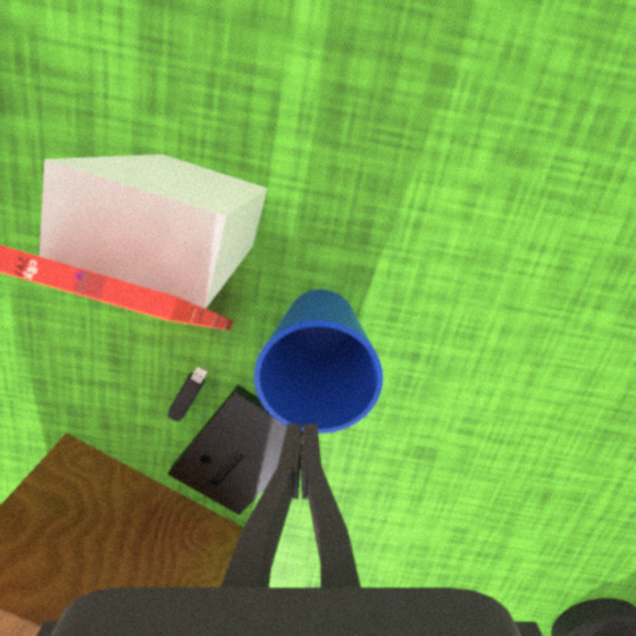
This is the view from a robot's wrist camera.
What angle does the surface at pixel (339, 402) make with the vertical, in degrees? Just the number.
8

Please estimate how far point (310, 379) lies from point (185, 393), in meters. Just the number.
0.103

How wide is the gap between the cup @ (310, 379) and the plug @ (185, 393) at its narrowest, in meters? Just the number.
0.066

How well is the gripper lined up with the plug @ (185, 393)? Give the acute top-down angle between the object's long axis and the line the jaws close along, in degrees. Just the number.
57

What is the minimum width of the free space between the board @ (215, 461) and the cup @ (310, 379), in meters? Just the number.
0.055

